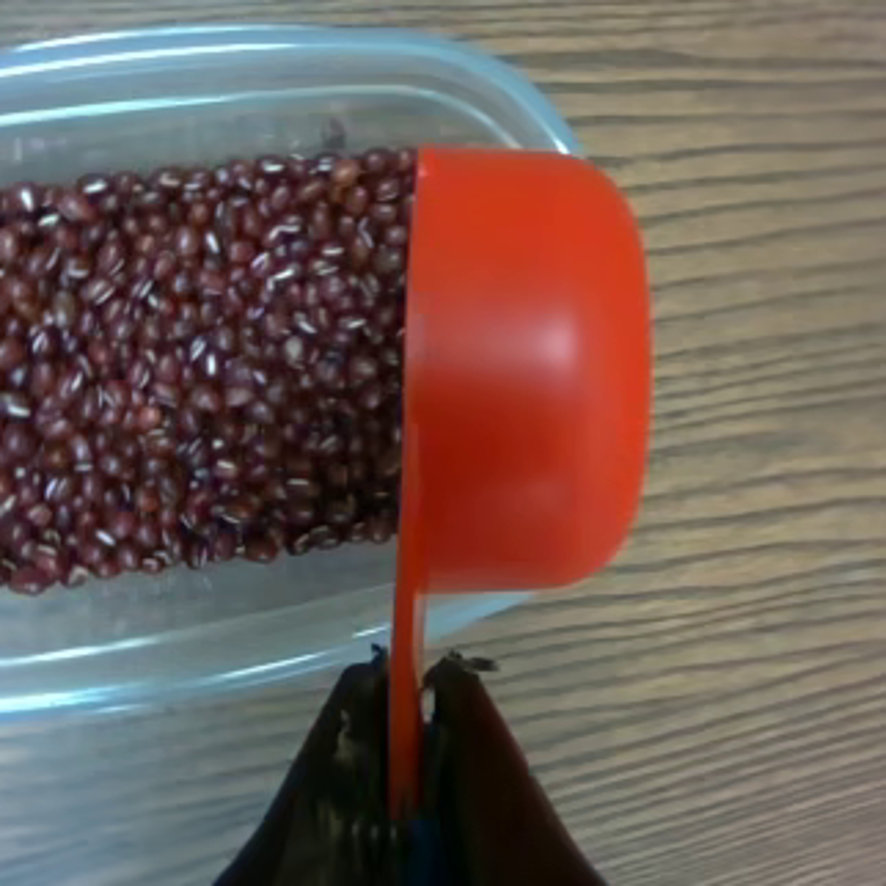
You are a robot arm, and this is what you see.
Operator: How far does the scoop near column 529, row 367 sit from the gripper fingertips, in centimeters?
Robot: 3.9 centimeters
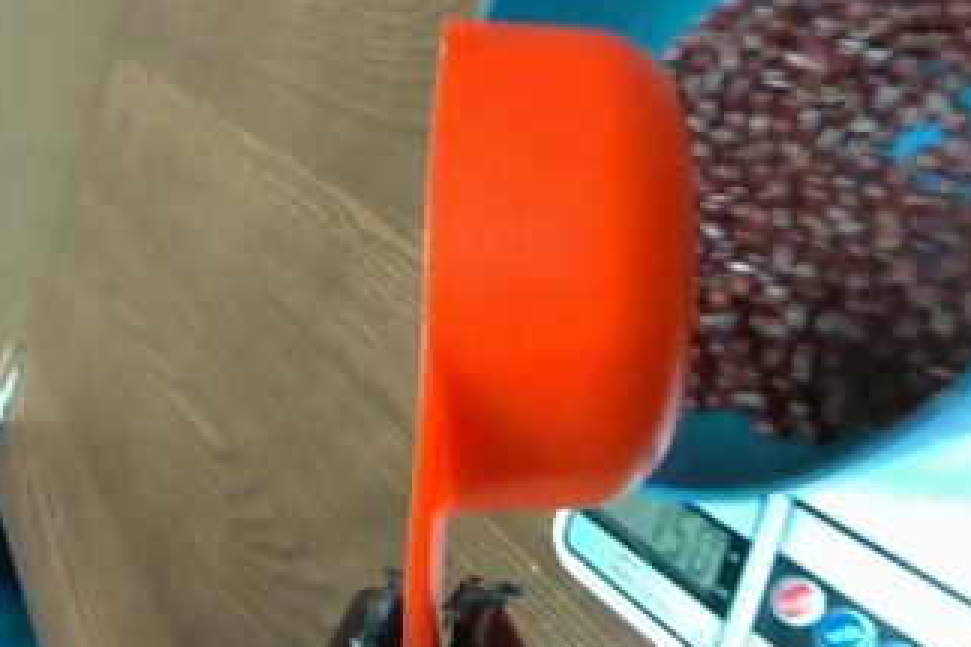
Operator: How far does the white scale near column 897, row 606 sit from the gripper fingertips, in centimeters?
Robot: 17.2 centimeters
